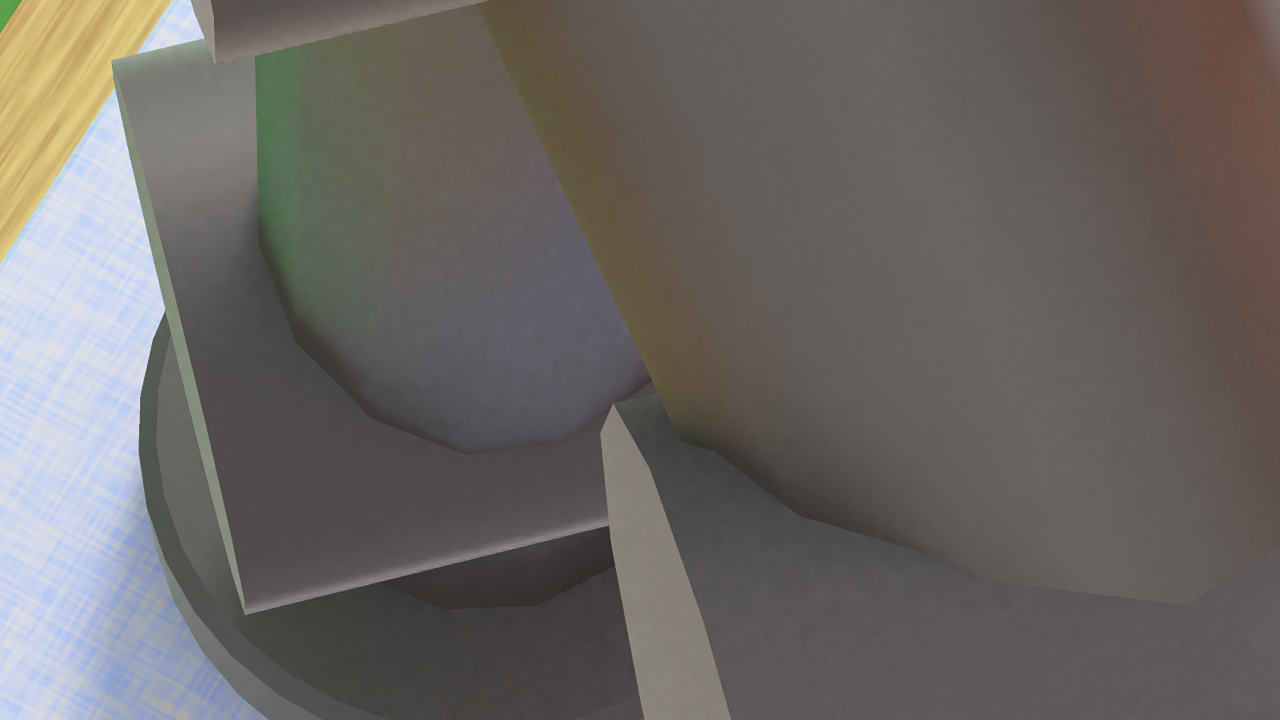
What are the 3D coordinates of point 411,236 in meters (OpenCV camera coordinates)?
(-0.035, -0.019, 0.849)

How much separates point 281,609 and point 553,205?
35.7 cm

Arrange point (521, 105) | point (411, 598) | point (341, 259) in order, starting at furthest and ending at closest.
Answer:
point (411, 598) → point (341, 259) → point (521, 105)

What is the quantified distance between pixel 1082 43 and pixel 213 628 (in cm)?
59.1

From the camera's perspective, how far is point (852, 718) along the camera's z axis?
0.59 m

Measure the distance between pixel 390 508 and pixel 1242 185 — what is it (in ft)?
1.53

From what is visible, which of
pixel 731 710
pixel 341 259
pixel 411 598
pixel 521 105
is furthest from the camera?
pixel 411 598

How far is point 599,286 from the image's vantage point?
2.887 feet

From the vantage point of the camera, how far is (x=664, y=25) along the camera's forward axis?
58.2 cm

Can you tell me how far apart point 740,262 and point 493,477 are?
0.46m

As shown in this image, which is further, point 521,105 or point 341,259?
point 341,259

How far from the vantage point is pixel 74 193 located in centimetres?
121.8

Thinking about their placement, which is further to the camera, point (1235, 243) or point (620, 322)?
point (620, 322)

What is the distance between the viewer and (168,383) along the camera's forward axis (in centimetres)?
116.6

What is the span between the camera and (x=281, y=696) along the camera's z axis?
3.762ft

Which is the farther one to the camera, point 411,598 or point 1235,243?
point 411,598

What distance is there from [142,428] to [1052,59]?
604 millimetres

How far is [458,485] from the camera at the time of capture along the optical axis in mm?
1045

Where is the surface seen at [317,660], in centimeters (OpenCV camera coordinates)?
(-6.6, 6.1, 114.5)

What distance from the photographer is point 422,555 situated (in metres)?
1.06

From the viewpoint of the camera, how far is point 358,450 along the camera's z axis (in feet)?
3.40

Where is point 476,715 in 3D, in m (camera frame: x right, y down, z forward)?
(-0.033, 0.072, 1.142)

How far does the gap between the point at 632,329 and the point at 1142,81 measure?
0.216 ft
